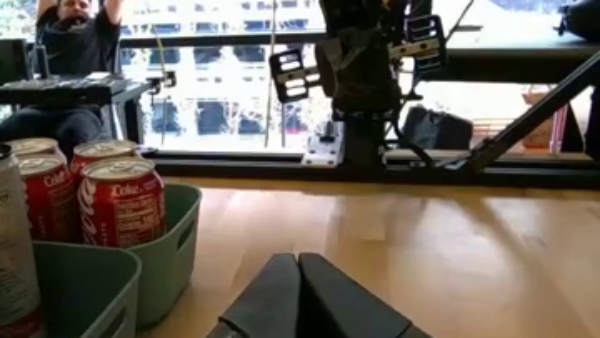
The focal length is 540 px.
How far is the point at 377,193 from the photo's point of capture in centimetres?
75.5

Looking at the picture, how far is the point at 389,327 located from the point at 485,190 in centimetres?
74.1

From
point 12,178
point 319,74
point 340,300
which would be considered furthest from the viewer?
point 319,74

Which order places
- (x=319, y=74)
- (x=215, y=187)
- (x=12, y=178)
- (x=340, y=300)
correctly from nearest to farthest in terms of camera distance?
1. (x=340, y=300)
2. (x=12, y=178)
3. (x=319, y=74)
4. (x=215, y=187)

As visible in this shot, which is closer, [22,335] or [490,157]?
[22,335]

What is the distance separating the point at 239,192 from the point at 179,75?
6.366 ft

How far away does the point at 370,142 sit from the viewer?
76.3 cm

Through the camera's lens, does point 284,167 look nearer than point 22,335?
No

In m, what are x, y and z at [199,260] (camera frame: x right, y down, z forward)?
(-0.106, 0.095, 0.550)

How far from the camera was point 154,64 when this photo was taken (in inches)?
101.09

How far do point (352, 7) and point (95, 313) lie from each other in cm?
39.8

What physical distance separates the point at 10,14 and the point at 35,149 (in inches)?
101.88

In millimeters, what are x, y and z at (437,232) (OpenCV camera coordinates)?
(152, 72, 631)

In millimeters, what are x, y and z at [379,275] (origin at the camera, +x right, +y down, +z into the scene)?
(74, 103, 529)

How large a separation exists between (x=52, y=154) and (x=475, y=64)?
960 millimetres

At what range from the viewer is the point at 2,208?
319 millimetres

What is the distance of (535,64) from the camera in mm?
1159

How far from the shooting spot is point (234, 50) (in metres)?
2.525

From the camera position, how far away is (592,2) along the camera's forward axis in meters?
1.224

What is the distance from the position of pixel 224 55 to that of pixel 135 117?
19.93 inches

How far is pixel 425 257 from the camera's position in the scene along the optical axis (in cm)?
56.8

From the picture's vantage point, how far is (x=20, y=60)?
6.384ft

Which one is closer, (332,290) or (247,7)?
(332,290)
